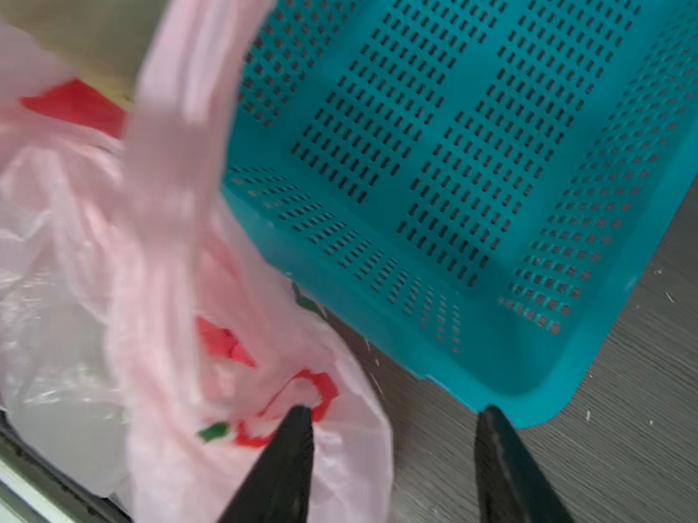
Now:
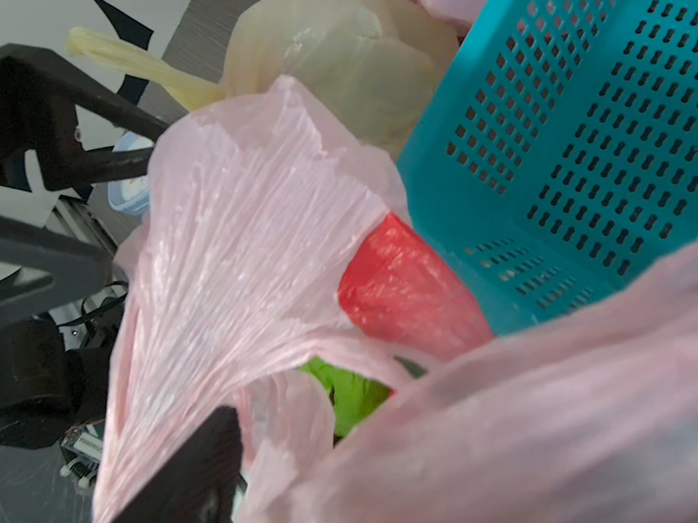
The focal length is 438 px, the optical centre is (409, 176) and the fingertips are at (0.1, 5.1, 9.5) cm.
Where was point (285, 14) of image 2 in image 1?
out of view
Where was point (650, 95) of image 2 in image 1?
[397, 61]
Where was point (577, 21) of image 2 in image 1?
out of view
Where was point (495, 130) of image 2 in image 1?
[262, 65]
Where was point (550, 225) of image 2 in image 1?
[309, 159]
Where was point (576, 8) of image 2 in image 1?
out of view
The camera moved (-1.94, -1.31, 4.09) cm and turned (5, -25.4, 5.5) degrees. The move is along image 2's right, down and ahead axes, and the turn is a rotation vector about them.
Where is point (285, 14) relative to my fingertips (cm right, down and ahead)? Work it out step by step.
Same point in image 1: out of view, so can't triangulate
Depth by eye ≈ 27.8 cm
Right of the camera ≈ -7.9 cm
Down from the camera ≈ -9.6 cm
Offset = (right, down, depth) - fingertips = (-7.9, -9.6, 27.8) - (0.1, 5.1, 9.5) = (-8.0, -14.7, 18.3) cm
Is that point where the fingertips would close? no
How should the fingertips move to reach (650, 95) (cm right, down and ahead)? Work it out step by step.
Same point in image 1: (397, 61)
Lens distortion: small
Without the rotation = (397, 61) rotated by (-5, 25.4, -5.5) degrees = (590, 85)
Disparity in x = 590 - 650 = -60 px
Pixels from centre = 590 - 409 = 181 px
Depth = (focal length × move right - pixels from centre × move ahead) / disparity = (438 × (-1.94) - 181 × 4.09) / (-60) = (-849.72 - 740.29) / (-60) = -1590.01 / (-60) = 26.5 cm
Right of the camera ≈ 14.6 cm
Down from the camera ≈ -4.6 cm
Offset = (right, down, depth) - fingertips = (14.6, -4.6, 26.5) - (0.1, 5.1, 9.5) = (14.5, -9.7, 17.0) cm
Is that point where the fingertips would close? no
